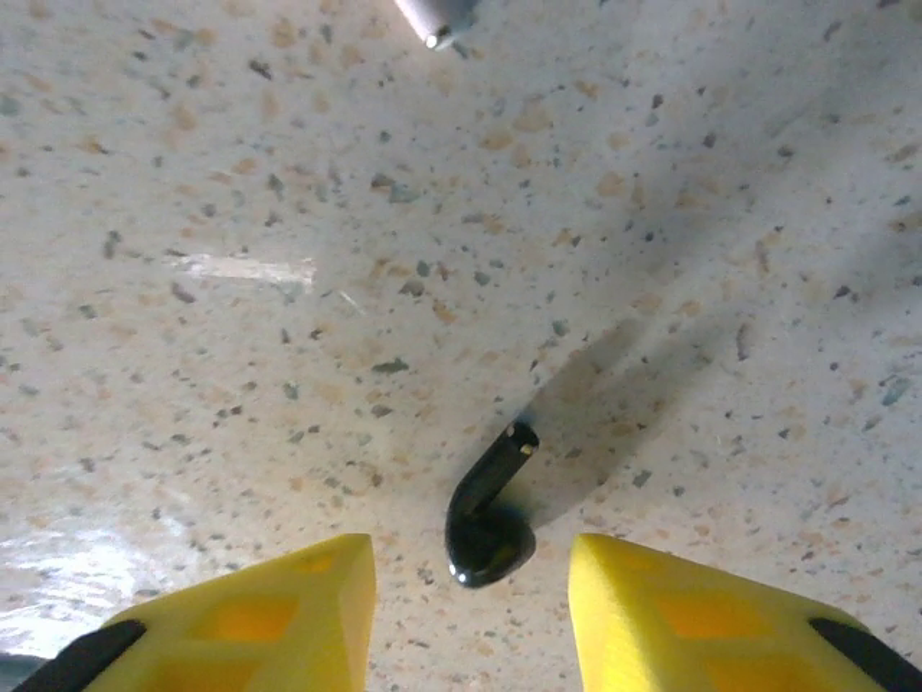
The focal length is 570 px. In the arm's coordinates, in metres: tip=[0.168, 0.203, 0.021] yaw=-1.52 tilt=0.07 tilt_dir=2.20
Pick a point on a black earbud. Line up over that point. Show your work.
Black earbud: pixel (487, 524)
Where the gripper would land: (473, 533)
Error right in the image ≈ 0.002 m
Error up in the image ≈ -0.001 m
Image right, in the arm's axes = (cos(yaw), sin(yaw)) = (cos(-1.52), sin(-1.52)) = (0.051, -0.999)
Image up, in the arm's axes = (-sin(yaw), cos(yaw)) = (0.999, 0.051)
Move = error right × image right + error up × image up = 0.002 × (0.051, -0.999) + (-0.001) × (0.999, 0.051) = (-0.001, -0.002) m
Target = tip + move = (0.168, 0.203) + (-0.001, -0.002) = (0.167, 0.201) m
Length of the move = √((-0.001)² + (-0.002)²) = 0.002 m
Lined up before moving (within 0.02 m)? 0.002 < 0.02, so yes
